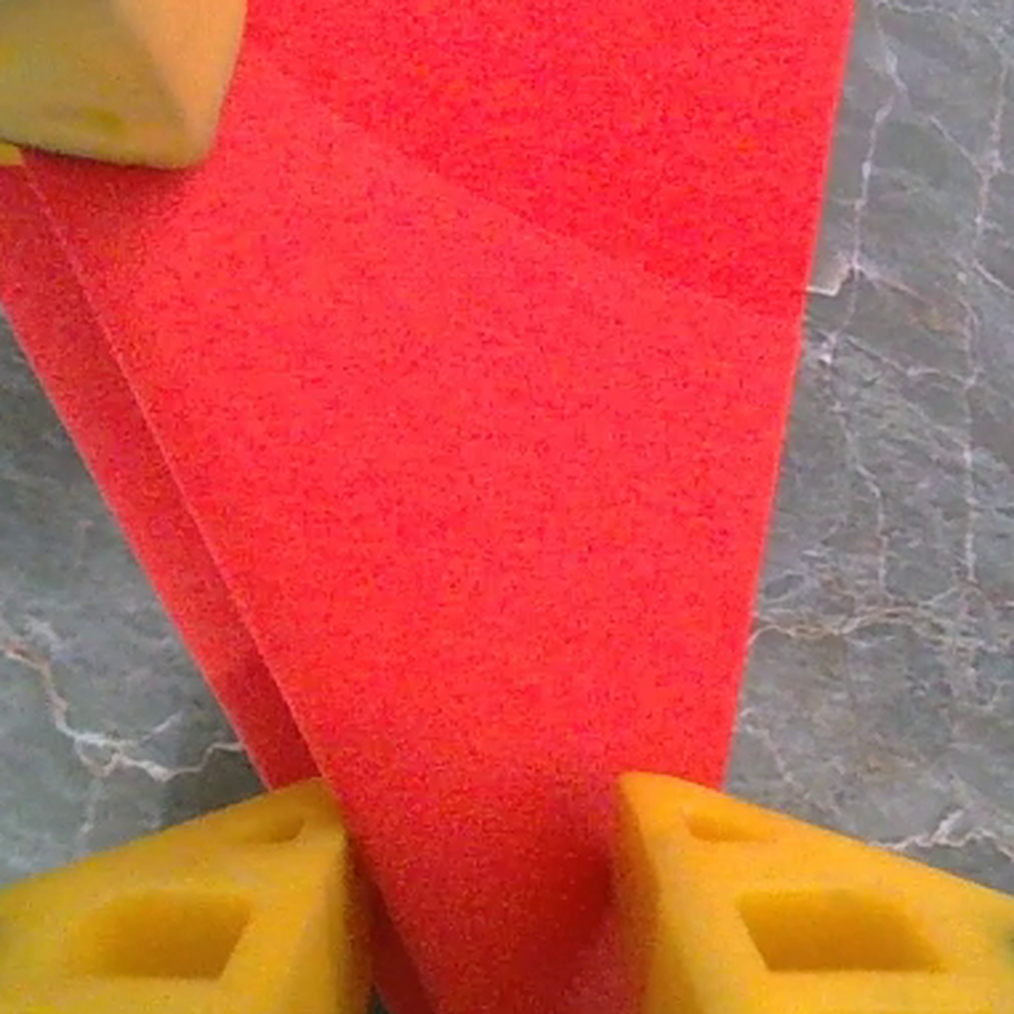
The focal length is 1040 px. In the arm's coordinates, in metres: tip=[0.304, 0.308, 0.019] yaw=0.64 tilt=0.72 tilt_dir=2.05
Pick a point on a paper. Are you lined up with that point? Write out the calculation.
Paper: at (509, 469)
Going straight down, the gripper lands at: (496, 824)
Offset right in the image ≈ -0.001 m
Offset up in the image ≈ 0.029 m
Image right, in the arm's axes = (cos(yaw), sin(yaw)) = (cos(0.64), sin(0.64)) = (0.802, 0.597)
Image up, in the arm's axes = (-sin(yaw), cos(yaw)) = (-0.597, 0.802)
Move = offset right × image right + offset up × image up = -0.001 × (0.802, 0.597) + 0.029 × (-0.597, 0.802) = (-0.018, 0.023) m
Target = tip + move = (0.304, 0.308) + (-0.018, 0.023) = (0.286, 0.331) m
Length of the move = √((-0.018)² + 0.023²) = 0.029 m
Lined up (within 0.02 m)? 0.029 ≥ 0.02, so no
